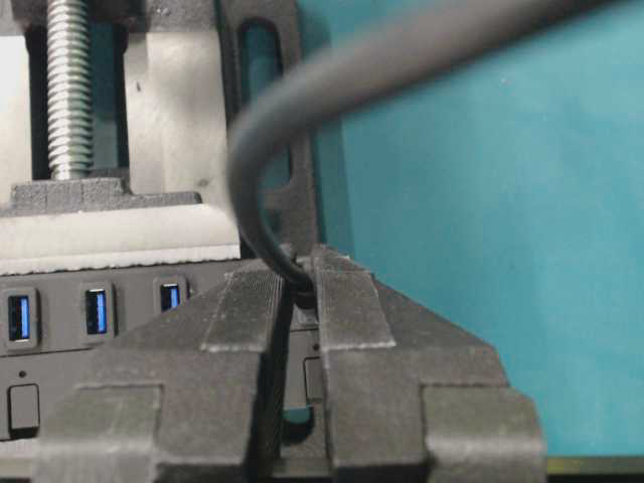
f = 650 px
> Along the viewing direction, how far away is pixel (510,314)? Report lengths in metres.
Roughly 0.266 m.
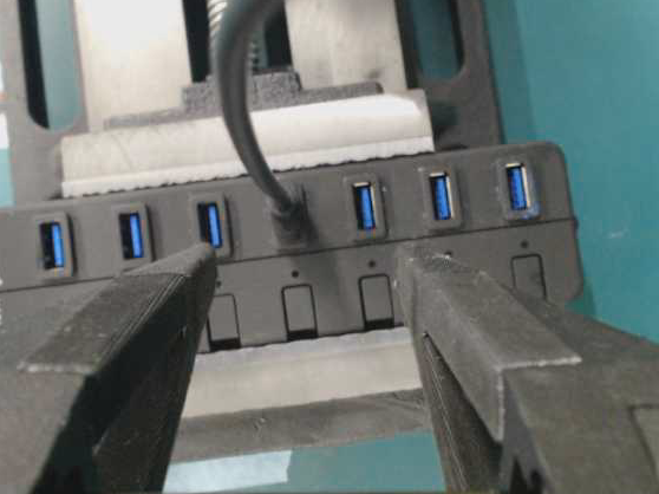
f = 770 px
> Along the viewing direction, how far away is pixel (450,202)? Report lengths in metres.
Roughly 0.210 m.
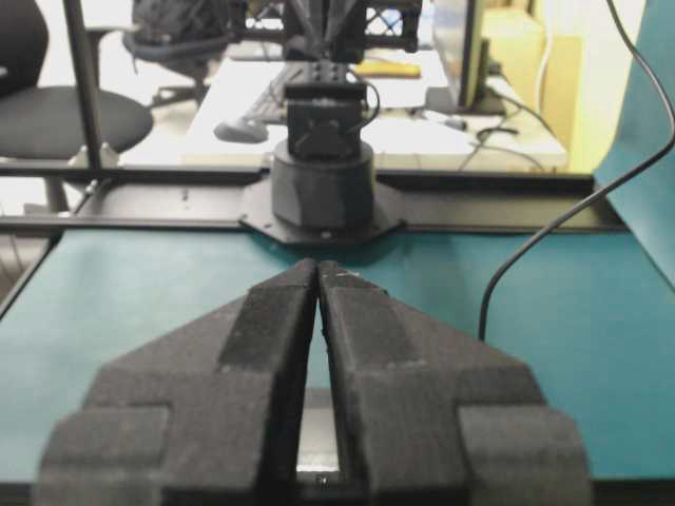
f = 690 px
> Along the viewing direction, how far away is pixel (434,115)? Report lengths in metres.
Roughly 1.164 m.
